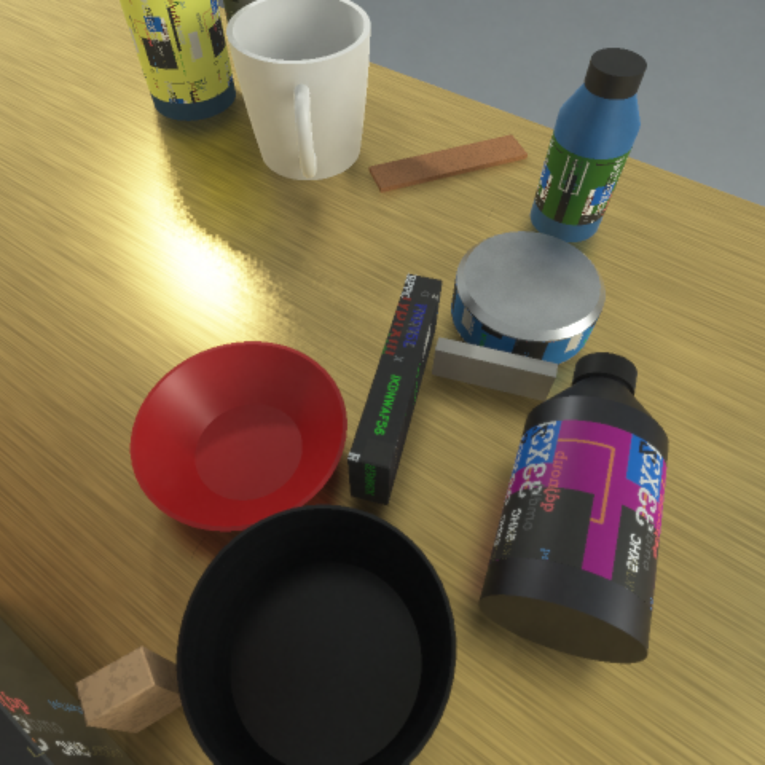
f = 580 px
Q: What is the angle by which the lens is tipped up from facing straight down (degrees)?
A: About 33°
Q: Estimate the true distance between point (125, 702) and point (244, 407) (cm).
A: About 15.7 cm
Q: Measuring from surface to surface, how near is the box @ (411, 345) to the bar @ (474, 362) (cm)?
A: About 0.4 cm
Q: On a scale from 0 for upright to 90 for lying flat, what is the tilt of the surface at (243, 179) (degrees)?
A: About 90°
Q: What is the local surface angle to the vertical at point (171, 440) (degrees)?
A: About 43°
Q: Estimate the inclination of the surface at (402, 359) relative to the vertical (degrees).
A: About 90°
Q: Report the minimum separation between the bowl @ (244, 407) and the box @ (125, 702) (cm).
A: About 5.3 cm
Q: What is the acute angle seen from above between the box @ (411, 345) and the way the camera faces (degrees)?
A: About 14°
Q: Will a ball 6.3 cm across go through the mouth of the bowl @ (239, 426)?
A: Yes
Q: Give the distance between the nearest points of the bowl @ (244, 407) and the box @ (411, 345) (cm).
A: About 0.6 cm
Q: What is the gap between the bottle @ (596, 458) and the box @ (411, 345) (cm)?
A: About 5.2 cm
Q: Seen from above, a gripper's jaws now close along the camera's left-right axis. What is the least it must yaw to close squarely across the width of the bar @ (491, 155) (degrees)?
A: About 69°
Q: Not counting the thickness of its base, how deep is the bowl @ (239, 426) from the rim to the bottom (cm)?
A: About 2.5 cm
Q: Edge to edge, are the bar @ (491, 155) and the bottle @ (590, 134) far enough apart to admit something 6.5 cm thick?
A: No
